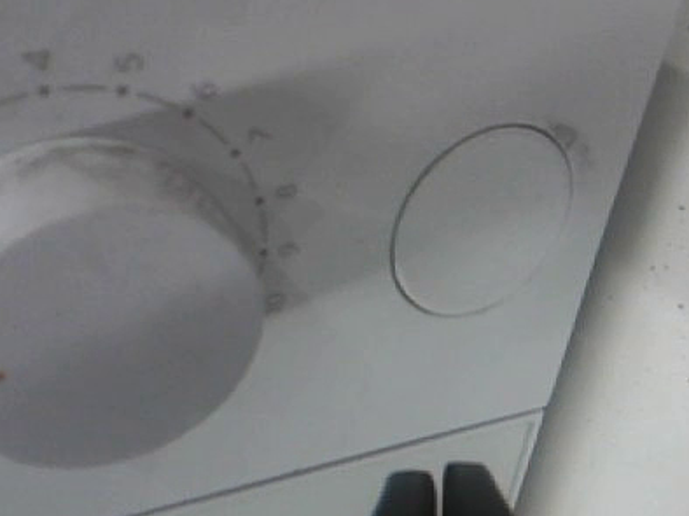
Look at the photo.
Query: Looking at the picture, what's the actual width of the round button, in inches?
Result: 1.4
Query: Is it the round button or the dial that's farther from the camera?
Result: round button
